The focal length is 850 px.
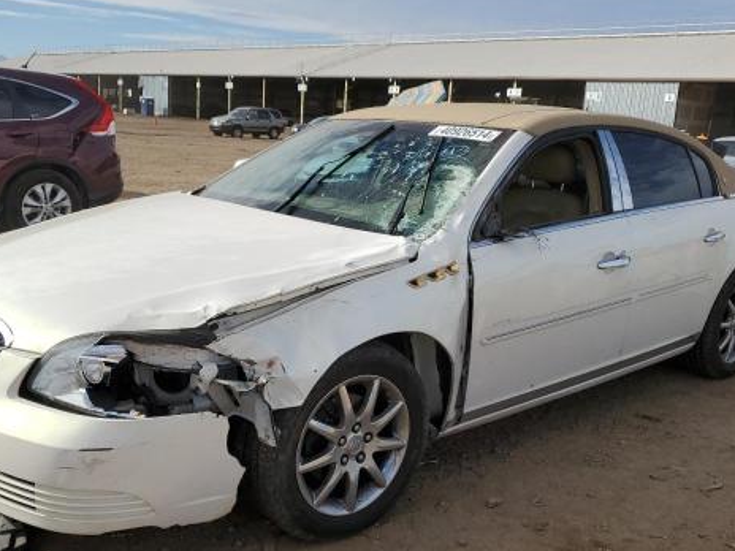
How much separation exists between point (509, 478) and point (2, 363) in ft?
7.39

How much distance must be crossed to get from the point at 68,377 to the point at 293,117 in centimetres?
5867

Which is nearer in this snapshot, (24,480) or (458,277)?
(24,480)

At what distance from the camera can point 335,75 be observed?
52.3 metres

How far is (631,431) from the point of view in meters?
4.50

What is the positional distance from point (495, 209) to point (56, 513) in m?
2.15

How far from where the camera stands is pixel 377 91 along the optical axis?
58.7 m

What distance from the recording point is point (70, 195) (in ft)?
28.3

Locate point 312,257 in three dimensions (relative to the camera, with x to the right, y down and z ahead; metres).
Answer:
(-0.21, -0.07, 3.23)

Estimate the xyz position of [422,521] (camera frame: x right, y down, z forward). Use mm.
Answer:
(222, 1001, 3420)

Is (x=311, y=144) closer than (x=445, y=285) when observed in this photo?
No

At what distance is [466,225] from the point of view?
3569 millimetres

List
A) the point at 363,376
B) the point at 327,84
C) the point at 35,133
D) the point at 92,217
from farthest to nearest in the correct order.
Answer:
the point at 327,84 → the point at 35,133 → the point at 92,217 → the point at 363,376

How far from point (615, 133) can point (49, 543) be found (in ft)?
10.9

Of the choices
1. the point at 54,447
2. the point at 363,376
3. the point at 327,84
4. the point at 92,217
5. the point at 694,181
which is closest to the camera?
the point at 54,447

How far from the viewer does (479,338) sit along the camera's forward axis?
3582 mm

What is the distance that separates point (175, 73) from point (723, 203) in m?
63.1

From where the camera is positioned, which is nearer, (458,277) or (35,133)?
(458,277)

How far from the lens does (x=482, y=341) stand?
360 centimetres

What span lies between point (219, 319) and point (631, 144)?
273cm

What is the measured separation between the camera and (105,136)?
8.90m

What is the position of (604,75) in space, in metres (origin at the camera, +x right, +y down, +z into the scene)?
(10.75, -9.09, 39.30)

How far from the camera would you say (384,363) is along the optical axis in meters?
3.16
